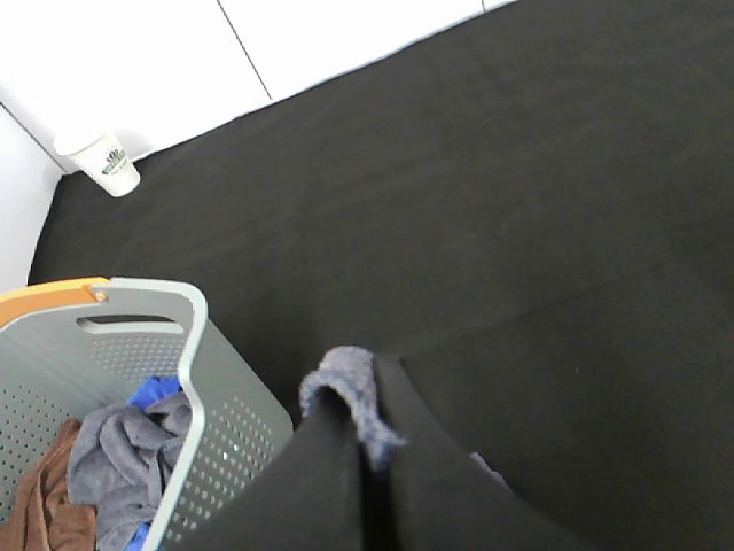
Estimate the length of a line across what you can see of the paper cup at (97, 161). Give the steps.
Actual size ≈ 7.4 cm
Endpoints: (87, 174), (115, 138)
Size in the image = √((115 - 87)² + (174 - 138)²) = 46 px
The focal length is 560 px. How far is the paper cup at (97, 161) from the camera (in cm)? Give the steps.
Distance from the camera = focal length · actual size / size in the image = 560 · 7.4 / 46 = 90.1 cm
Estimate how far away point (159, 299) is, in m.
0.456
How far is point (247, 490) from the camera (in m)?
0.072
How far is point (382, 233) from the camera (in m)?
0.681
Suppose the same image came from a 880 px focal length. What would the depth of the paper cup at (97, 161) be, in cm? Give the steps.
Distance from the camera = focal length · actual size / size in the image = 880 · 7.4 / 46 = 141.6 cm
